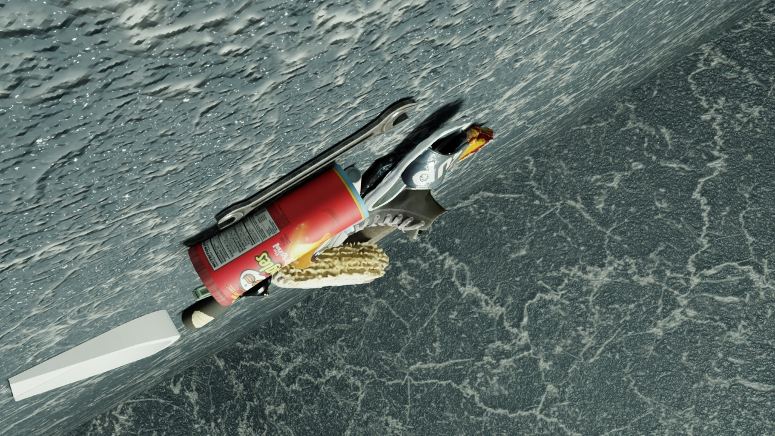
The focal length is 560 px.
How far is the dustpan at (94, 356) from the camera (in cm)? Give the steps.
Edges: (11, 392), (174, 323)
Real size across the line of sight ≈ 30.2 cm
Apparent size = sqrt((174 - 11)^2 + (392 - 323)^2) = 177 px
Depth = focal length * real size / apparent size = 560 * 30.2 / 177 = 95.5 cm
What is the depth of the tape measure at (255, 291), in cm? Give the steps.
Edges: (242, 294), (268, 293)
Real size across the line of sight ≈ 6.0 cm
Apparent size = sqrt((268 - 242)^2 + (294 - 293)^2) = 26 px
Depth = focal length * real size / apparent size = 560 * 6.0 / 26 = 129.2 cm
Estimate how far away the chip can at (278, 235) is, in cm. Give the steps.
Edges: (202, 281), (353, 186)
Real size across the line of sight ≈ 22.8 cm
Apparent size = sqrt((353 - 202)^2 + (281 - 186)^2) = 178 px
Depth = focal length * real size / apparent size = 560 * 22.8 / 178 = 71.7 cm
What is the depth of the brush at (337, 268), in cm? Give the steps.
Edges: (273, 275), (389, 263)
Real size across the line of sight ≈ 23.6 cm
Apparent size = sqrt((389 - 273)^2 + (275 - 263)^2) = 117 px
Depth = focal length * real size / apparent size = 560 * 23.6 / 117 = 113.0 cm
